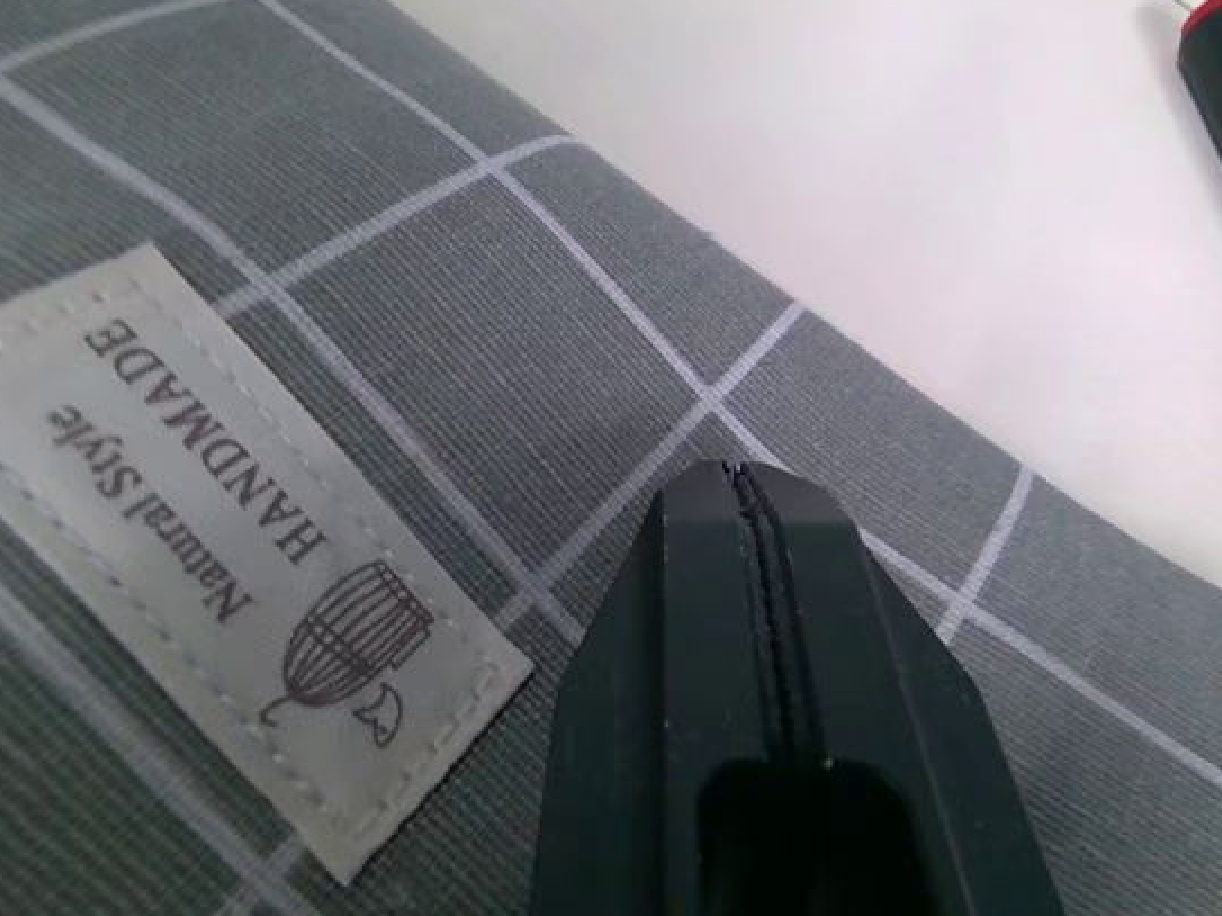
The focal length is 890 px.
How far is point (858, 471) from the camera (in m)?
0.11
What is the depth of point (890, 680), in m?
0.06
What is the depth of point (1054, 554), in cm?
11.5
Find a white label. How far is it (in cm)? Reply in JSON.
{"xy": [226, 552], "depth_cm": 8.1}
